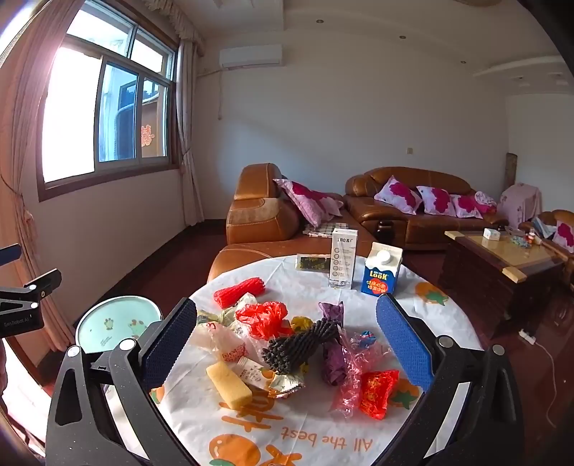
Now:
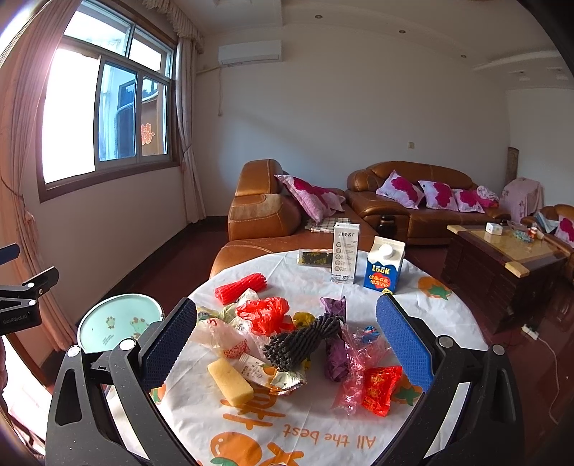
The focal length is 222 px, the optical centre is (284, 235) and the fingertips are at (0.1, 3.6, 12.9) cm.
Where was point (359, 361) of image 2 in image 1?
[356, 365]
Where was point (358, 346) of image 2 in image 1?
[355, 351]
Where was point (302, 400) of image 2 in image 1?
[300, 404]
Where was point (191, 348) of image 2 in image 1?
[189, 351]
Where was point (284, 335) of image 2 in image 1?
[282, 339]
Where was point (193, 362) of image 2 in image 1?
[191, 365]
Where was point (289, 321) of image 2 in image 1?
[287, 325]
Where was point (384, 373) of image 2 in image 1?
[381, 377]
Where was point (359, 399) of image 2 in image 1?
[356, 403]
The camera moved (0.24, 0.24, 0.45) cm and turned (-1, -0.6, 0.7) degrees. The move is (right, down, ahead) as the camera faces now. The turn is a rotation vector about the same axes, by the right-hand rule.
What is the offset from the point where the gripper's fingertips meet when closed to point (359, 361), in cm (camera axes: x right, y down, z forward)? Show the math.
Match in image 1: (356, 365)
Lens distortion: too large to triangulate
Depth ≈ 23.5 cm
Right of the camera ≈ 9.5 cm
Down from the camera ≈ 15.9 cm
Offset = (right, down, depth) − fingertips = (9.5, 15.9, 23.5) − (0.1, 3.6, 12.9) = (9.4, 12.3, 10.6) cm
Between the fingers? no
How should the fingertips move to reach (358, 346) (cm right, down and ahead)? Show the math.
Match in image 1: (355, 351)
Lens distortion: too large to triangulate
Depth ≈ 26.1 cm
Right of the camera ≈ 10.1 cm
Down from the camera ≈ 15.1 cm
Offset = (right, down, depth) − fingertips = (10.1, 15.1, 26.1) − (0.1, 3.6, 12.9) = (10.0, 11.5, 13.2) cm
Between the fingers? no
